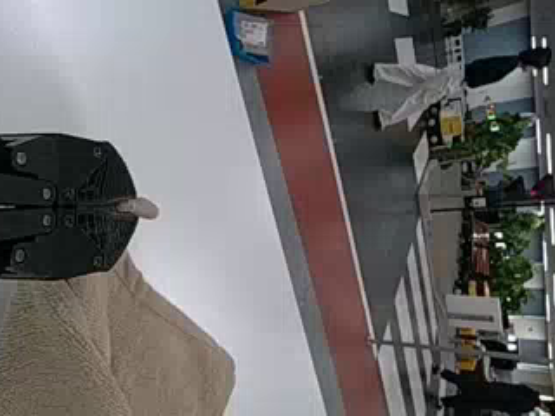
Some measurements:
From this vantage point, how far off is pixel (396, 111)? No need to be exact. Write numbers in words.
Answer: five hundred twenty-three centimetres
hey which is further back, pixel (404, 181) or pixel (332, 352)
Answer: pixel (404, 181)
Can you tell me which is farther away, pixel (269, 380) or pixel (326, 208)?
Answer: pixel (326, 208)
